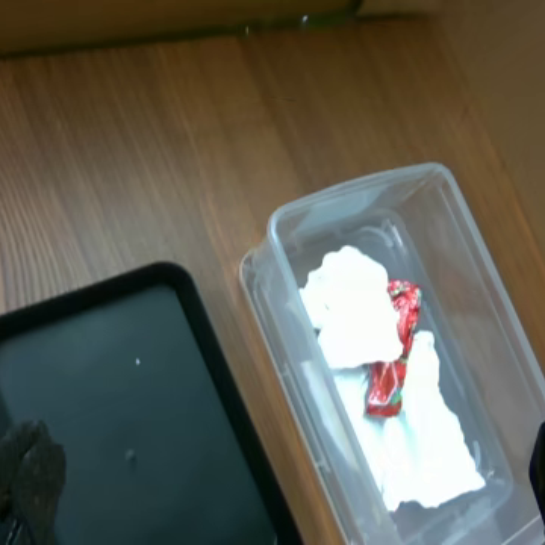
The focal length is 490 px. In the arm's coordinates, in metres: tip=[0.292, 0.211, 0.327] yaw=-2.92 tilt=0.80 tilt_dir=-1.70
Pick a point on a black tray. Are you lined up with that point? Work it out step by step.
Black tray: at (100, 362)
Where the gripper would land if it went straight down: (156, 420)
Error right in the picture ≈ -0.048 m
Error up in the picture ≈ 0.045 m
Picture right, in the arm's axes = (cos(yaw), sin(yaw)) = (cos(-2.92), sin(-2.92)) = (-0.976, -0.220)
Picture up, in the arm's axes = (-sin(yaw), cos(yaw)) = (0.220, -0.976)
Move = error right · picture right + error up · picture up = -0.048 · (-0.976, -0.220) + 0.045 · (0.220, -0.976) = (0.057, -0.033) m
New position = tip + move = (0.292, 0.211) + (0.057, -0.033) = (0.349, 0.178) m
Length of the move = √(0.057² + (-0.033)²) = 0.066 m
Lined up (within 0.02 m)? 0.066 ≥ 0.02, so no
